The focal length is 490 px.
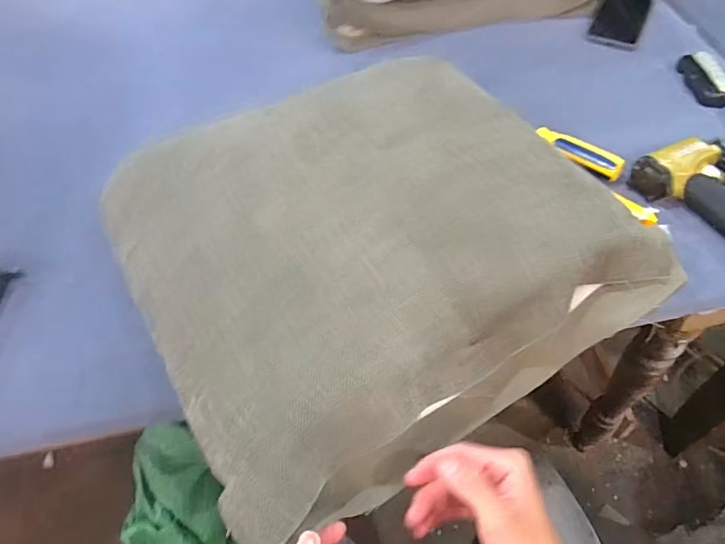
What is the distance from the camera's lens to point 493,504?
1.091ft

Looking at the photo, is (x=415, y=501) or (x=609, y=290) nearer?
(x=415, y=501)

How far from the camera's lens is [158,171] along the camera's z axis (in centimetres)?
54.7

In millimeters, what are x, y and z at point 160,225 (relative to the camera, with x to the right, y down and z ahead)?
(-183, -42, 494)

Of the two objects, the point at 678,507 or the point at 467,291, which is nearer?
the point at 467,291

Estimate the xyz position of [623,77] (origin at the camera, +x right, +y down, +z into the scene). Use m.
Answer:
(0.402, -0.301, 0.717)

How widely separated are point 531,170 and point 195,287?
33.6cm

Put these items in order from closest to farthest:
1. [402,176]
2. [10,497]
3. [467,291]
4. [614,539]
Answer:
[467,291]
[402,176]
[614,539]
[10,497]

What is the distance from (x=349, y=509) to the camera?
37.8cm

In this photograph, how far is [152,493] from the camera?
582 mm

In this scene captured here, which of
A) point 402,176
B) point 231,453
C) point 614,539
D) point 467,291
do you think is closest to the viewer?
point 231,453

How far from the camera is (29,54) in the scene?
2.800 feet

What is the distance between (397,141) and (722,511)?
1.152 meters

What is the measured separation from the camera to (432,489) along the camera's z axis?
376mm

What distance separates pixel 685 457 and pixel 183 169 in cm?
123.9

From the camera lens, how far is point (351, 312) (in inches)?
16.25

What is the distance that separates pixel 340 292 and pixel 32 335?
1.060 ft

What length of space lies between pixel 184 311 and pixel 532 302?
0.298 meters

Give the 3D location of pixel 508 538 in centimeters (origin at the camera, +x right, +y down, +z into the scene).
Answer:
(10.1, 18.4, 32.3)

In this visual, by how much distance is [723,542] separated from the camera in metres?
0.975

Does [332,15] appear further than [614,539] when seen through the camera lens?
No

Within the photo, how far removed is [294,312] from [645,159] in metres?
0.424

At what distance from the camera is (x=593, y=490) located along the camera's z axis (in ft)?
3.559
